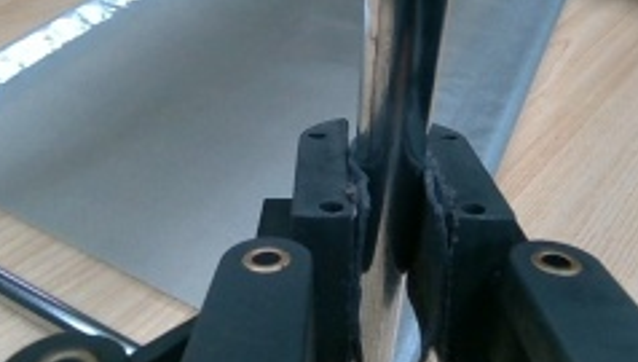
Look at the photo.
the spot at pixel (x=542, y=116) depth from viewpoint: 297 millimeters.
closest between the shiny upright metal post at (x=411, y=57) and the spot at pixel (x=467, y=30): The shiny upright metal post at (x=411, y=57).
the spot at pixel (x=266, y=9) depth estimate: 375 millimeters.
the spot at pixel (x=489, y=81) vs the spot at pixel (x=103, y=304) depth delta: 104 millimeters.
